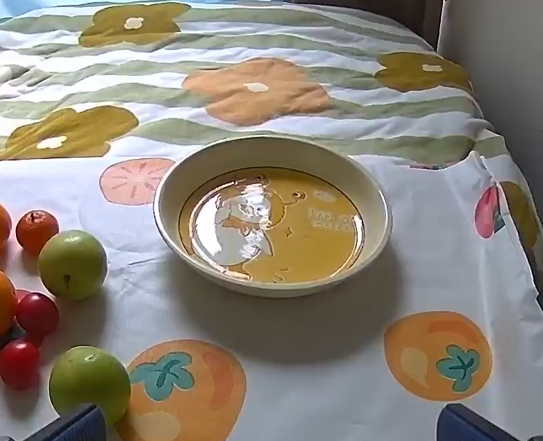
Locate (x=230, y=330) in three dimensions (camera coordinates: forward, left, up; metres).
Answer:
(0.378, 0.031, -0.081)

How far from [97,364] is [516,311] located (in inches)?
11.79

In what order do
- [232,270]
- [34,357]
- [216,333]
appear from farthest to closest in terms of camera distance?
1. [232,270]
2. [216,333]
3. [34,357]

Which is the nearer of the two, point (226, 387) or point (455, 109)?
point (226, 387)

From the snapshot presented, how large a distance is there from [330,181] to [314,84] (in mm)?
616

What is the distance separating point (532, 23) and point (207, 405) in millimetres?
1147

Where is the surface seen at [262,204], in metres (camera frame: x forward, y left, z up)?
(0.478, 0.009, 0.015)

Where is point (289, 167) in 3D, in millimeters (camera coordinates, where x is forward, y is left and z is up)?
(516, -18, 54)

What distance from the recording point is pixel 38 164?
1.716ft

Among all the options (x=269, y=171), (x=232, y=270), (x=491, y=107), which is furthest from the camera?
(x=491, y=107)

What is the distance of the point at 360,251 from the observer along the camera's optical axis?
1.418 ft

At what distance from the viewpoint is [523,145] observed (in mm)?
1142

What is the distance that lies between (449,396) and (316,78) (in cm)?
86.3

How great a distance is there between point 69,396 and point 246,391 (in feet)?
0.40

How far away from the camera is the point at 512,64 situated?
1.16 m

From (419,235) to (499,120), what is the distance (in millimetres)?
941

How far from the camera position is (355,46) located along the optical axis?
4.037ft

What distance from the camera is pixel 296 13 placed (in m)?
1.32

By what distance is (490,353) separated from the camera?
14.76 inches

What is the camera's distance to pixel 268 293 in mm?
378

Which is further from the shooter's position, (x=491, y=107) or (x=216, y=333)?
(x=491, y=107)

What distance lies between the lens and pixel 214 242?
437 mm

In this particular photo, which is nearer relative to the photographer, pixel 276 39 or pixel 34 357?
pixel 34 357
